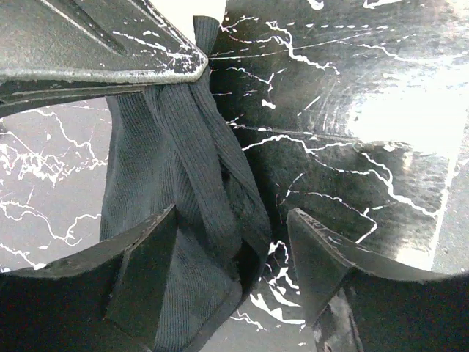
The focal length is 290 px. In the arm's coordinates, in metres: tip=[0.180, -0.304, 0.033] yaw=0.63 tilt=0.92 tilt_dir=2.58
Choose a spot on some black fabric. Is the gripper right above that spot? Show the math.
Black fabric: at (187, 150)
Spot straight below the gripper: (231, 215)
Gap right in the image ≈ -0.006 m
Gap up in the image ≈ 0.032 m
Image right, in the arm's axes = (cos(yaw), sin(yaw)) = (cos(0.63), sin(0.63)) = (0.808, 0.589)
Image up, in the arm's axes = (-sin(yaw), cos(yaw)) = (-0.589, 0.808)
Move = gap right × image right + gap up × image up = -0.006 × (0.808, 0.589) + 0.032 × (-0.589, 0.808) = (-0.024, 0.022) m
Target = tip + move = (0.180, -0.304) + (-0.024, 0.022) = (0.156, -0.282) m
Distance to move = √((-0.024)² + 0.022²) = 0.033 m
Lined up (within 0.02 m)? 0.033 ≥ 0.02, so no
